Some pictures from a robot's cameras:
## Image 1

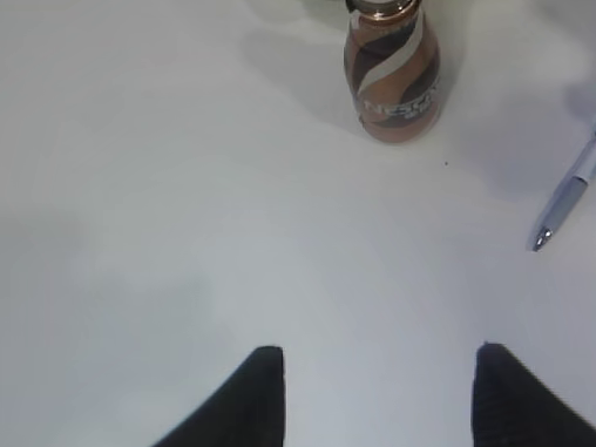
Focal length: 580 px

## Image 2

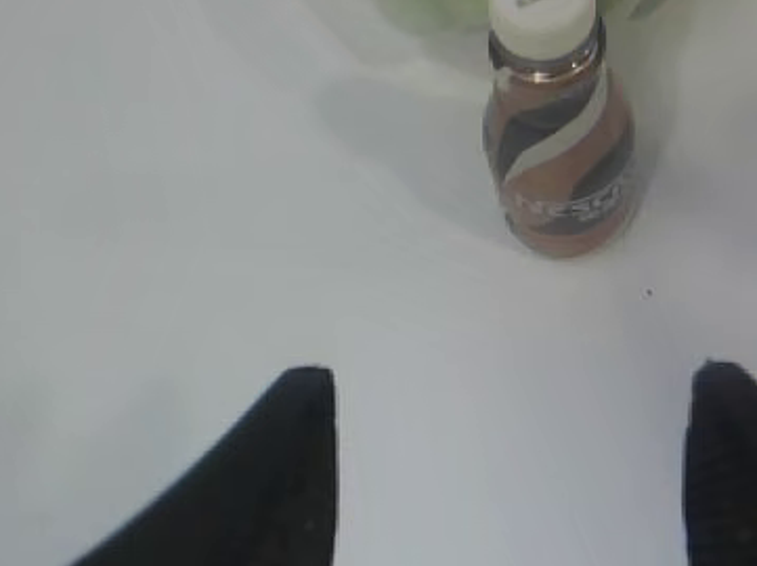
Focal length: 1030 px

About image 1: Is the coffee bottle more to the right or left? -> Right.
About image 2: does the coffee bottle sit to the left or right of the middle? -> Right.
